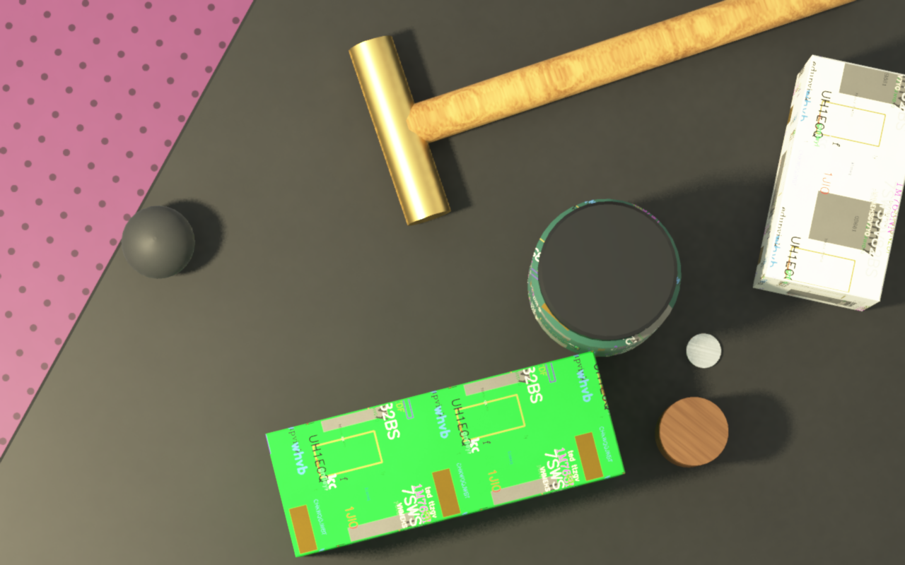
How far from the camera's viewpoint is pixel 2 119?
273.6cm

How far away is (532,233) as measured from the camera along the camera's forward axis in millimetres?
1809

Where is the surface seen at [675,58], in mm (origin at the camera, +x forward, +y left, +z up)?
(1801, -132, 133)

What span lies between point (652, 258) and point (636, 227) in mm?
20

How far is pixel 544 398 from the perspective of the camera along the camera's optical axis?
1.73 metres

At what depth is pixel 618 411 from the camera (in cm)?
179.9

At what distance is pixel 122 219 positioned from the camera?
2728mm

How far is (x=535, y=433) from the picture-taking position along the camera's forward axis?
68.04 inches

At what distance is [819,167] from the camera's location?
173.5 centimetres

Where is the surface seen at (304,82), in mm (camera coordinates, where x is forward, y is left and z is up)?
(1816, 88, 119)

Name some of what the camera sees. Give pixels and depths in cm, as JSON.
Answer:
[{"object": "ball", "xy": [158, 241], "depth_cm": 176.5}, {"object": "coin", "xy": [703, 350], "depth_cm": 180.1}]

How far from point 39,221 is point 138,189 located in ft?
0.30

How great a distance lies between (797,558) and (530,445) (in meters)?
0.18

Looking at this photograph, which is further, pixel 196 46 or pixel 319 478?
pixel 196 46

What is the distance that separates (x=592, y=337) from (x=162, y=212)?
268 millimetres

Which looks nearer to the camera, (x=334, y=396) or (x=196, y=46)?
(x=334, y=396)

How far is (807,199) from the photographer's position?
5.687 ft
